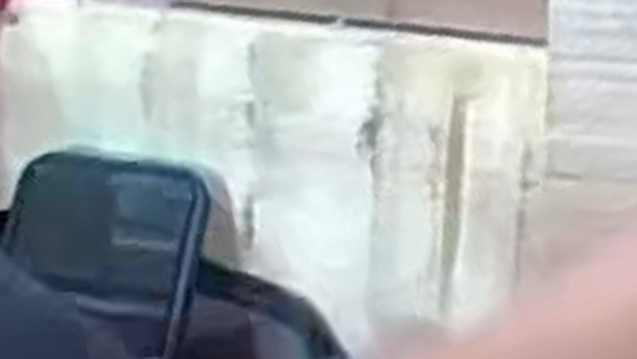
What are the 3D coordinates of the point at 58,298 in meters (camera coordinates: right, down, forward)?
(-0.099, 0.045, 0.573)

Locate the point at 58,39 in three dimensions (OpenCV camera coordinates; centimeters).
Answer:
(-11.0, -6.0, 63.3)

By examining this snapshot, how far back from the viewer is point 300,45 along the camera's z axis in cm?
60.6

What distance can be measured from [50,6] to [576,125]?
0.773ft

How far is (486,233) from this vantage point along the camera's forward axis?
0.602m

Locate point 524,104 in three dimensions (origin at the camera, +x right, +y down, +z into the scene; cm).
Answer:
(8.1, -2.9, 58.2)

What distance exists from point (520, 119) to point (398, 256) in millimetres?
78

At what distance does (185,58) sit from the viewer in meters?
0.611

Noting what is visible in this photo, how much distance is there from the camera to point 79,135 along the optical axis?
0.632 metres

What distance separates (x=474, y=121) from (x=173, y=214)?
13.6 cm

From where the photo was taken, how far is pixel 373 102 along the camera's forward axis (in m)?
0.599

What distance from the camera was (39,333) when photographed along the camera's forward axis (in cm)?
57.4

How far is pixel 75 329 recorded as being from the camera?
571 mm

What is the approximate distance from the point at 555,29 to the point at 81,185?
0.714 feet

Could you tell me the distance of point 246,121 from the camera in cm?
61.4

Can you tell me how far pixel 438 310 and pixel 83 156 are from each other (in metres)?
0.162

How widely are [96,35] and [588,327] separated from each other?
1.137 feet

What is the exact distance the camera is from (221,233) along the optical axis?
0.631 meters
